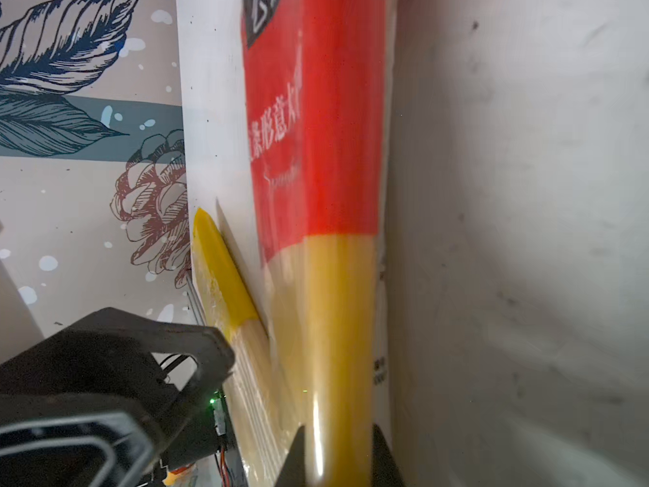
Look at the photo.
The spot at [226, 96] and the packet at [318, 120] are 9 inches apart.
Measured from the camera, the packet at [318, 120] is 3 inches away.
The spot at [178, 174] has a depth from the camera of 23 inches.
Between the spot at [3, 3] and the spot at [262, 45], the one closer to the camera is the spot at [262, 45].
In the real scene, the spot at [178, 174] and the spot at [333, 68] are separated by 23 inches, point to point.
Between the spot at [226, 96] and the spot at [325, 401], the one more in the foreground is the spot at [325, 401].
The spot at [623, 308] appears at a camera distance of 2 inches.
